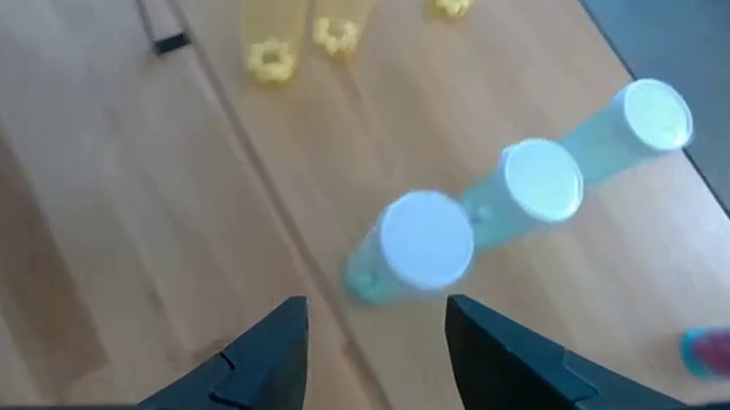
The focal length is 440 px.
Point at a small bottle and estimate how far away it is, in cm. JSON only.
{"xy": [286, 17], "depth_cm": 16.6}
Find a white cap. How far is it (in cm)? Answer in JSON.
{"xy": [542, 170], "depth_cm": 13.2}
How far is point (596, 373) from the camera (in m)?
0.067
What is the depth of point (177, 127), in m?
0.333
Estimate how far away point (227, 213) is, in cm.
32.4
